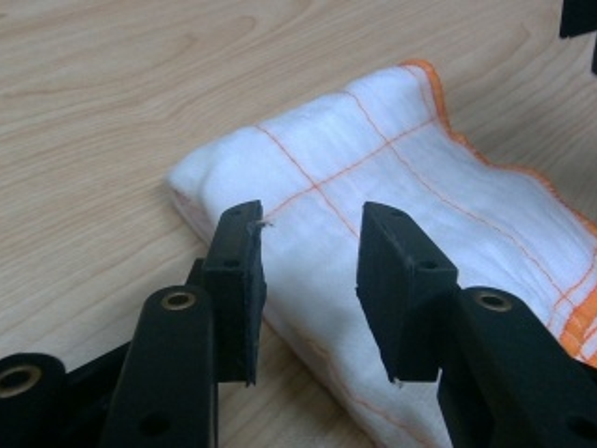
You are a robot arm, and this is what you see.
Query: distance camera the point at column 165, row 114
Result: 0.183 m
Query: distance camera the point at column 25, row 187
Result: 0.148 m
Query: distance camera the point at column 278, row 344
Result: 0.136 m
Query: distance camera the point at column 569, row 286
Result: 0.163 m
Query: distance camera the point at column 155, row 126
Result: 0.178 m
